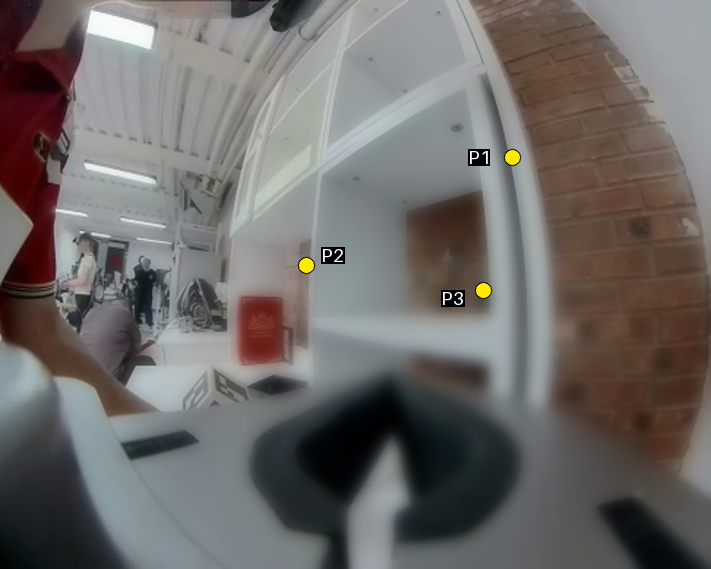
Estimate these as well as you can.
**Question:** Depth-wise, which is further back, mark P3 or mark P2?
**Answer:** mark P2

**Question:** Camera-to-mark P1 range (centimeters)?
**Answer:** 12.9

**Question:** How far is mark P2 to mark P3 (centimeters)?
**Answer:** 78.8

